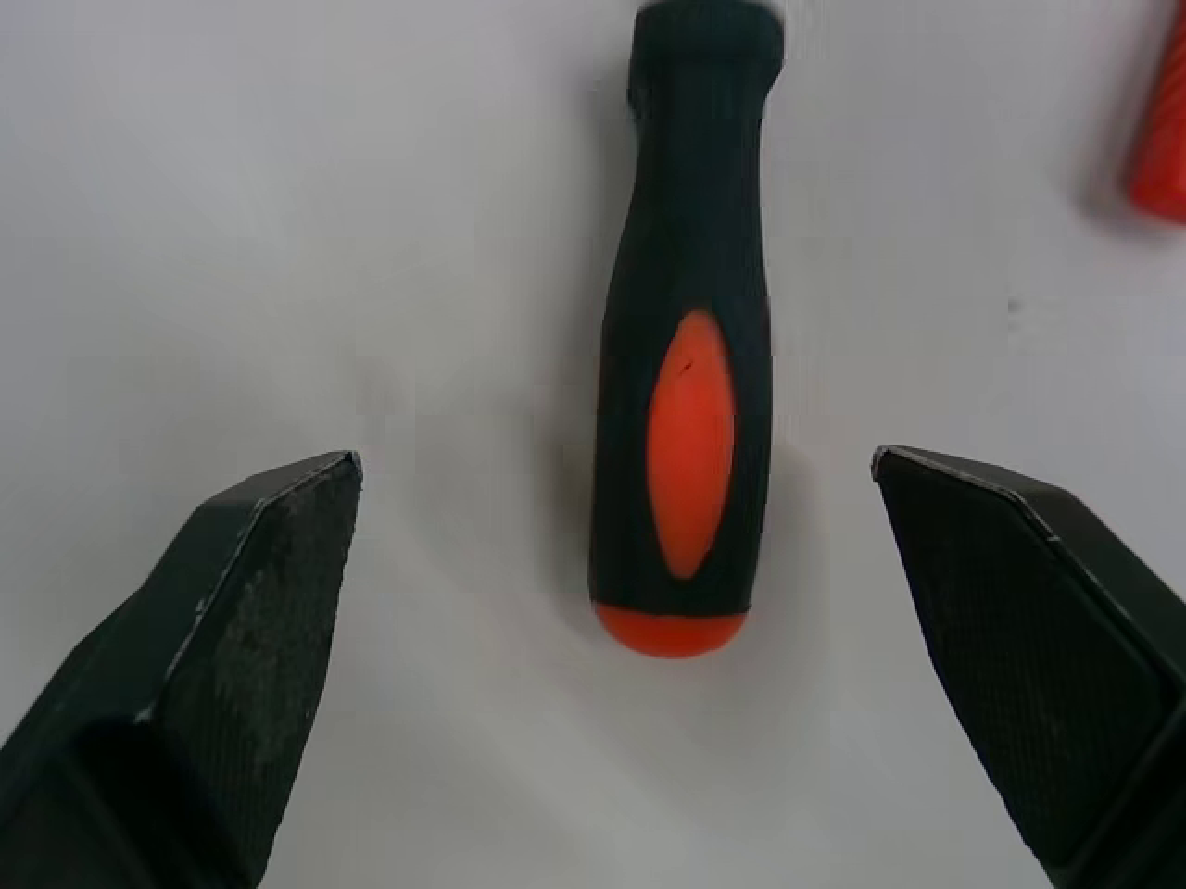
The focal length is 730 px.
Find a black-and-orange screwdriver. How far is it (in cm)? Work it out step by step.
Position in the image: (684, 352)
Edges: (602, 323), (767, 332)
Apparent span = √((767 - 602)² + (332 - 323)²) = 165 px
Real span ≈ 2.4 cm
Depth = focal length · real span / apparent span = 730 · 2.4 / 165 = 10.6 cm
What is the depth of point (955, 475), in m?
0.081
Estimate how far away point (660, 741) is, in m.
0.120
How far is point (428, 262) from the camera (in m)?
0.121
